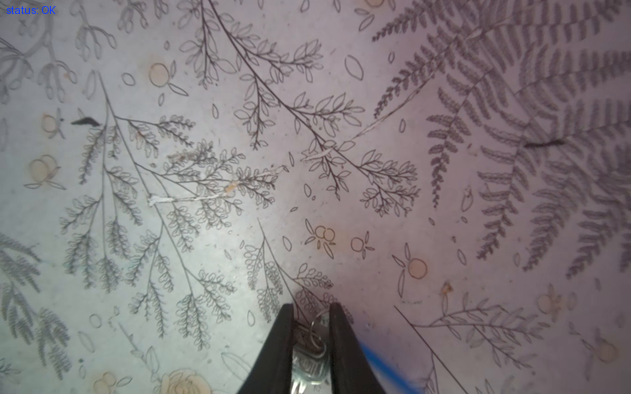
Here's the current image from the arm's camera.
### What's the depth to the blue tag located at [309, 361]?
around 99 millimetres

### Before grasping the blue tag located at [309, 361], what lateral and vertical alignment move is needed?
left: 0 millimetres, then down: 21 millimetres

